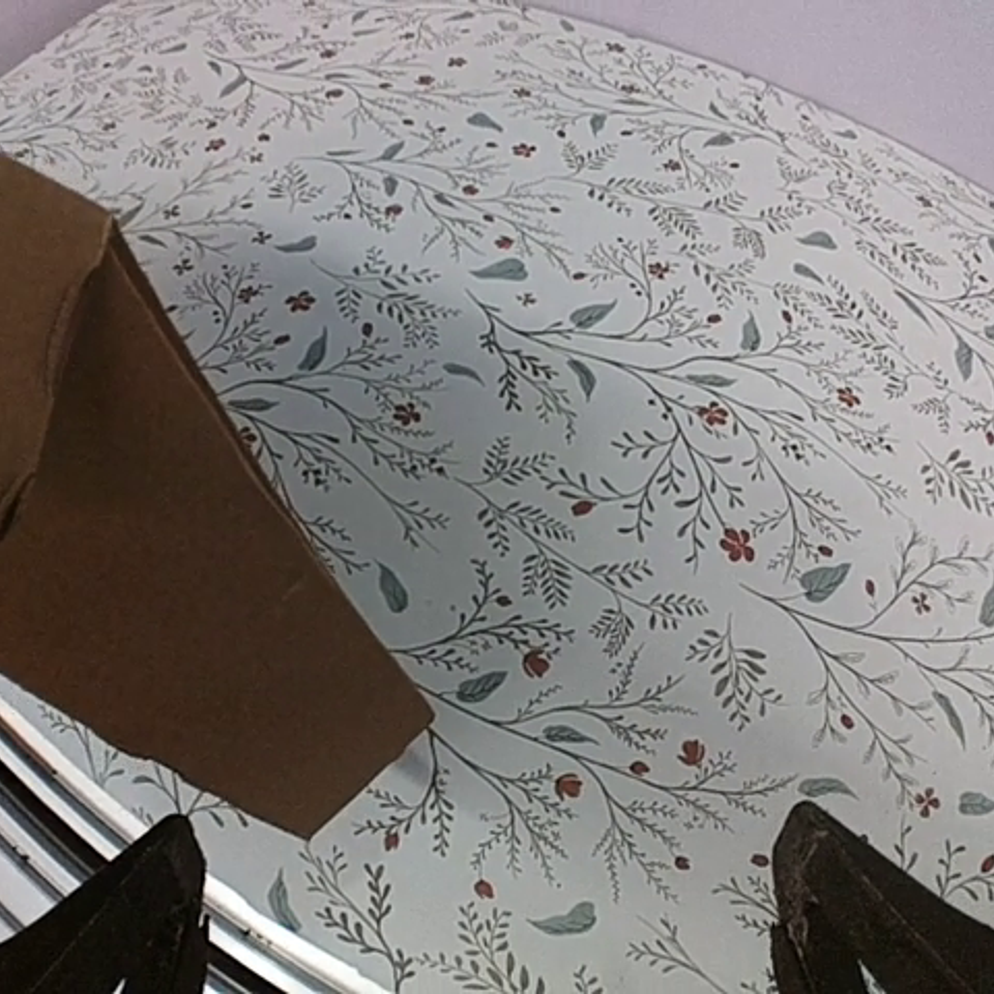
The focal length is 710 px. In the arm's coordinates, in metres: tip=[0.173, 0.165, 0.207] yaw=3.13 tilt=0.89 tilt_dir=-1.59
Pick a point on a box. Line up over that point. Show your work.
Box: at (1, 336)
Where the gripper would land: (484, 832)
Error right in the image ≈ -0.061 m
Error up in the image ≈ 0.057 m
Image right, in the arm's axes = (cos(yaw), sin(yaw)) = (cos(3.13), sin(3.13)) = (-1.000, 0.012)
Image up, in the arm's axes = (-sin(yaw), cos(yaw)) = (-0.012, -1.000)
Move = error right × image right + error up × image up = -0.061 × (-1.000, 0.012) + 0.057 × (-0.012, -1.000) = (0.060, -0.058) m
Target = tip + move = (0.173, 0.165) + (0.060, -0.058) = (0.233, 0.107) m
Distance to move = √(0.060² + (-0.058)²) = 0.083 m
Already lined up (within 0.02 m)? 0.083 ≥ 0.02, so no
